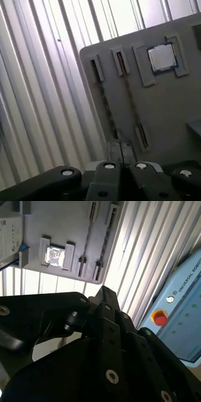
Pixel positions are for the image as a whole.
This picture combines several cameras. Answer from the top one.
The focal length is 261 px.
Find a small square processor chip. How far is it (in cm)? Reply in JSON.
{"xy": [161, 56], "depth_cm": 34.9}
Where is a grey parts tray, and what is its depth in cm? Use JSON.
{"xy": [180, 99], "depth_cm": 36.5}
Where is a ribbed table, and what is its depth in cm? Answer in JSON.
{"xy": [54, 33], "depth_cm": 36.7}
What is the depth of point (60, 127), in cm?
38.1
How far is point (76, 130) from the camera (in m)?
0.381
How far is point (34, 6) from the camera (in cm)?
36.3
